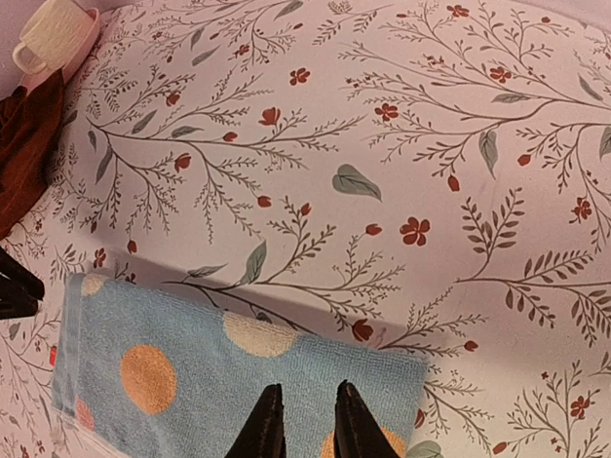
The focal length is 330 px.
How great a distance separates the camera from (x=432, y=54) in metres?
0.205

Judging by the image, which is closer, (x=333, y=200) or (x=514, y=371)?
(x=514, y=371)

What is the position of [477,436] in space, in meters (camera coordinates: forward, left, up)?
(0.133, -0.090, -0.108)

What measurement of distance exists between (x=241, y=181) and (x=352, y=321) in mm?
113

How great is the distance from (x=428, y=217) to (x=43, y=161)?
1.234 feet

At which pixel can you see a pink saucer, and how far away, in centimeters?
(84,52), 33.6 centimeters

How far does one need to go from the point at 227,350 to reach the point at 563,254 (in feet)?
0.634

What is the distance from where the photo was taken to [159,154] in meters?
0.245

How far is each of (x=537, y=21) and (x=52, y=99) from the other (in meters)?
0.534

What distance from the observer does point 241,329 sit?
0.540 feet

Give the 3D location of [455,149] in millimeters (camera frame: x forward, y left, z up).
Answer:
(181, -90, 47)

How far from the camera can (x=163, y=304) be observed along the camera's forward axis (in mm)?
181

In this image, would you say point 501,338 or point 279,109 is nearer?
point 501,338

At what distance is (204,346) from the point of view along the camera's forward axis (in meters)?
0.171

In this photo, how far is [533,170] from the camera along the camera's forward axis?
164 mm

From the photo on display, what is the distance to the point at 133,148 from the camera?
25.8 centimetres

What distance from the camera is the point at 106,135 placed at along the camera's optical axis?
0.277m

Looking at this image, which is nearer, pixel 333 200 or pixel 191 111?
pixel 333 200
